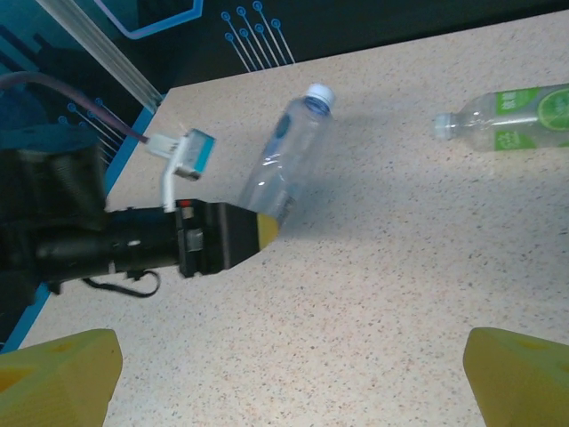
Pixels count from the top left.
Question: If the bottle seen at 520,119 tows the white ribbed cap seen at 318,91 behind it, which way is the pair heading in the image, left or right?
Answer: right

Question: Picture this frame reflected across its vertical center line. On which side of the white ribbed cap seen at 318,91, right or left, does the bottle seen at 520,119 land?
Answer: left

